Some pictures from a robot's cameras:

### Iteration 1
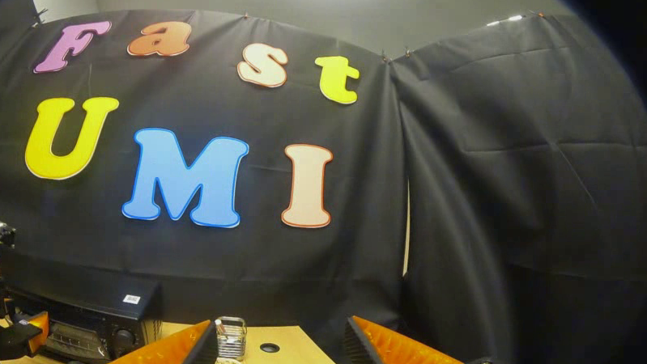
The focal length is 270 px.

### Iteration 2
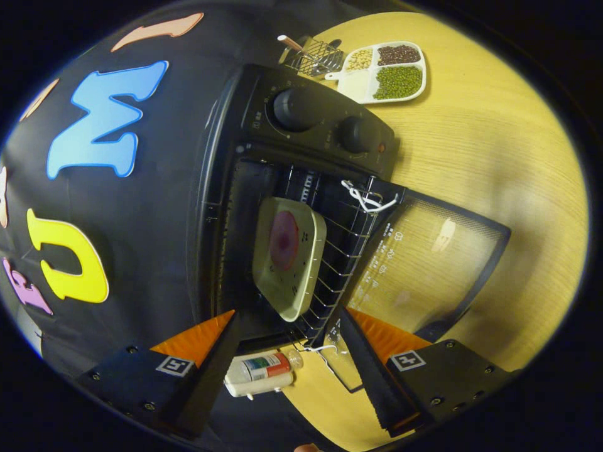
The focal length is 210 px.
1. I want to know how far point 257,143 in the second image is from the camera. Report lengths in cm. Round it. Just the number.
13
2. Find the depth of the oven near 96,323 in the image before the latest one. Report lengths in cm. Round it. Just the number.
24
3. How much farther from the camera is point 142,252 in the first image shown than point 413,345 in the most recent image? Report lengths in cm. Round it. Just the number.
46
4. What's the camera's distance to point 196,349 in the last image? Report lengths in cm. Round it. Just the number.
8
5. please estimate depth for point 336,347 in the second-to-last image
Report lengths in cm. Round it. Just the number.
73
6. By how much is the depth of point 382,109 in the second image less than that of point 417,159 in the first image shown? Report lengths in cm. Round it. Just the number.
73
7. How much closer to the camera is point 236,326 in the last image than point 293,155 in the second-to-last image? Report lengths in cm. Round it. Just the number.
66
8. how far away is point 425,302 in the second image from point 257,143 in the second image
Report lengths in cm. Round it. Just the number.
23
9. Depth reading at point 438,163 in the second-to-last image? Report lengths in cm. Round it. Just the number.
90
